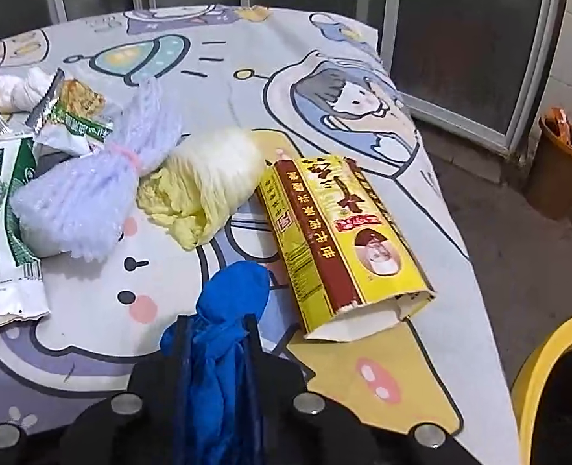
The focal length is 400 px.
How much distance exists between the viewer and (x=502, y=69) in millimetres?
989

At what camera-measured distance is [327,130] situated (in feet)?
1.06

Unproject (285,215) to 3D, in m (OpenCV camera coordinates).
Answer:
(0.000, -0.009, 0.225)

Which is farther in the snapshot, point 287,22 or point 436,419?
point 287,22

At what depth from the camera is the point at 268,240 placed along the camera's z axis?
24.0 centimetres

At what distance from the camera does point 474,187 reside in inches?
47.00

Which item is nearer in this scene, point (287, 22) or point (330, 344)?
point (330, 344)

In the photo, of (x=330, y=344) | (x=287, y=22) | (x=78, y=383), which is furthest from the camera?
(x=287, y=22)

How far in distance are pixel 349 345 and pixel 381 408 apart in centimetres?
3.7

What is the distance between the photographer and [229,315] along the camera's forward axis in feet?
0.41

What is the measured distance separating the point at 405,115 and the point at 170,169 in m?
0.27

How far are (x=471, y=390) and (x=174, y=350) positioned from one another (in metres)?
0.15

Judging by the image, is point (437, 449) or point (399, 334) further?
point (399, 334)

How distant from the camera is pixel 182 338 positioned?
105mm

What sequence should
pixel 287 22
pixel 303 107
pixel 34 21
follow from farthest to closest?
pixel 34 21 > pixel 287 22 > pixel 303 107

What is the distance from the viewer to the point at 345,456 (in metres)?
0.07

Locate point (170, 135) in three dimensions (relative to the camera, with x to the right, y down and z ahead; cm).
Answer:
(-7.8, -6.7, 26.0)

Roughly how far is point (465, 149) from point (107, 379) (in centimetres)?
130.1

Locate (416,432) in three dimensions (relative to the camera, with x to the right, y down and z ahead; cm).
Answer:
(2.8, 4.1, 7.2)

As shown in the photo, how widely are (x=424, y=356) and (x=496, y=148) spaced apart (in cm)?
115.5

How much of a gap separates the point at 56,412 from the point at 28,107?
31.9 centimetres

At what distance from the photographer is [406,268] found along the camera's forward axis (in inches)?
7.35

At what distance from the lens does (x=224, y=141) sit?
0.25 metres
